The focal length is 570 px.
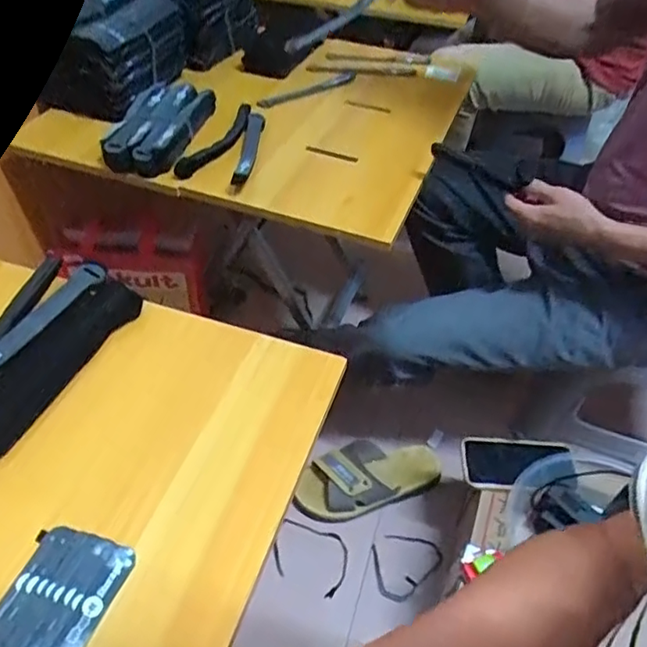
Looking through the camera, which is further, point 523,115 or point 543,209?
point 523,115

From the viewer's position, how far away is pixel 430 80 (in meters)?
1.040

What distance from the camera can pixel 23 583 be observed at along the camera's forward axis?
40.0cm

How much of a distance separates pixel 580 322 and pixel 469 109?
709 millimetres

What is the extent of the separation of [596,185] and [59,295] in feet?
2.434

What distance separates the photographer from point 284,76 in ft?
3.422

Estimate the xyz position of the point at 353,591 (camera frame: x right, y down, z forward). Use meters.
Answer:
(0.047, 0.416, 0.879)

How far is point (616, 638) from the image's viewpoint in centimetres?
24.1

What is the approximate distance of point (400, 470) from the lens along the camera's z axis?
3.274 ft

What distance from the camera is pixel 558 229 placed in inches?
29.07

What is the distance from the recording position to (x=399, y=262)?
117.3 centimetres

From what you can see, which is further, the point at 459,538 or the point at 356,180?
the point at 356,180

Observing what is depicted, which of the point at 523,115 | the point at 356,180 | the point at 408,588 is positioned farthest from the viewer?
the point at 523,115

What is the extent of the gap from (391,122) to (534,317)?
39.3 cm

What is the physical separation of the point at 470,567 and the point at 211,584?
0.421m

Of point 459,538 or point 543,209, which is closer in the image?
point 543,209

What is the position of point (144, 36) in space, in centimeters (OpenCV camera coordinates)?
(-26.5, -42.4, 83.5)

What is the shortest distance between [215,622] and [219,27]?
943mm

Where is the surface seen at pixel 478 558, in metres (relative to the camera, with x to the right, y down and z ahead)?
(0.198, 0.300, 0.722)

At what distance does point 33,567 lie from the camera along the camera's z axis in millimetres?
408

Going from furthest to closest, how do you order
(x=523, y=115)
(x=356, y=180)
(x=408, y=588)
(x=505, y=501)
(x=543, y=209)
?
(x=523, y=115) → (x=356, y=180) → (x=408, y=588) → (x=505, y=501) → (x=543, y=209)

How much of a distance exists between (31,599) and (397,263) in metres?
0.920

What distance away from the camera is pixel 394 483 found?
3.171ft
